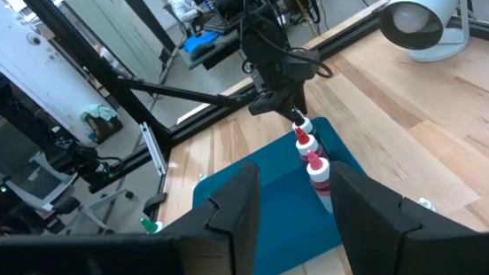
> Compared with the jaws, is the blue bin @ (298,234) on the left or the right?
right
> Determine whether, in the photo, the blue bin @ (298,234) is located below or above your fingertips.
below
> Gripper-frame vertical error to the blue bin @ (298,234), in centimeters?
down by 18.5
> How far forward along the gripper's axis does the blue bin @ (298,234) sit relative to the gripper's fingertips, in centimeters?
17.2
